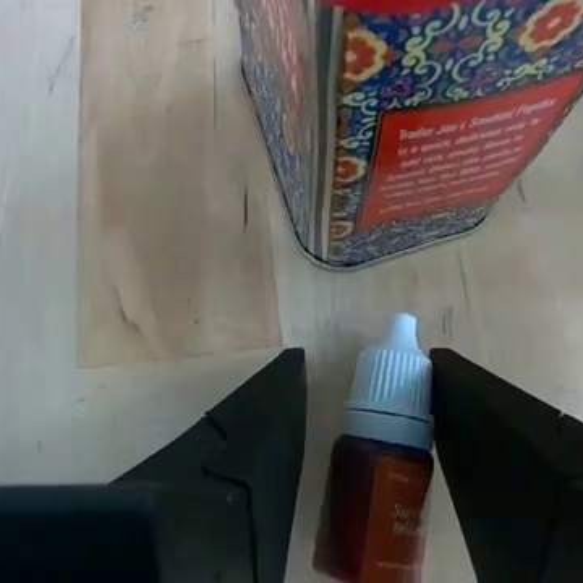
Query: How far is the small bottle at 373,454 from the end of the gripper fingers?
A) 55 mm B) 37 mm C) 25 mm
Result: C
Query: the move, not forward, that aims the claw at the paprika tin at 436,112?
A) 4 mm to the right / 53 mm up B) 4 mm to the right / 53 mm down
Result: A
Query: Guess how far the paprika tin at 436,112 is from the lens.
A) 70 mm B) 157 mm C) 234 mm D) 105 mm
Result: A
